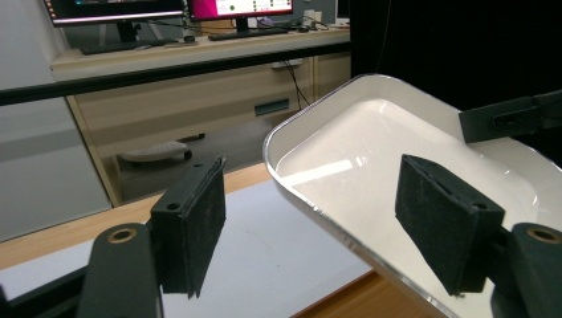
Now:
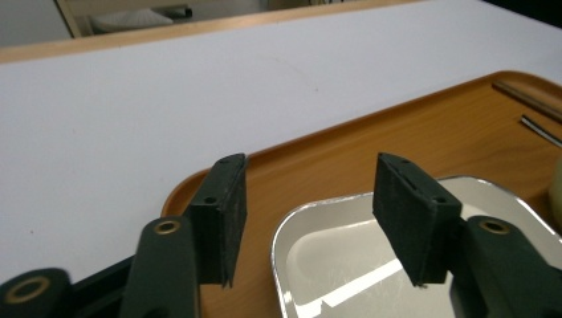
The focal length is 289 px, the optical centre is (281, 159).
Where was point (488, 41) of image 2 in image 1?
hidden
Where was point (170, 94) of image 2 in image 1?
hidden
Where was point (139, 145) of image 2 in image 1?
out of view
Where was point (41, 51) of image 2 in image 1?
[56, 235]
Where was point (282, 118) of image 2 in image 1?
[243, 306]
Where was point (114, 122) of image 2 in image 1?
out of view
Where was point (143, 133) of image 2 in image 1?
out of view
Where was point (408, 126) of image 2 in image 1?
[356, 306]
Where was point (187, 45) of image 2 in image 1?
hidden
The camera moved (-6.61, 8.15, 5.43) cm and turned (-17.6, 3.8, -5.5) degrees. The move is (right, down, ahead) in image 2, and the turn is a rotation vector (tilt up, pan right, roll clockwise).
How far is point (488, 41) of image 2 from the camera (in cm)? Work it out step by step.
Match in image 1: hidden, so can't triangulate
Depth by eye ≈ 38.5 cm
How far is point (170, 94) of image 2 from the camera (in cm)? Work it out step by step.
Match in image 1: hidden, so can't triangulate
Depth by eye ≈ 26.4 cm
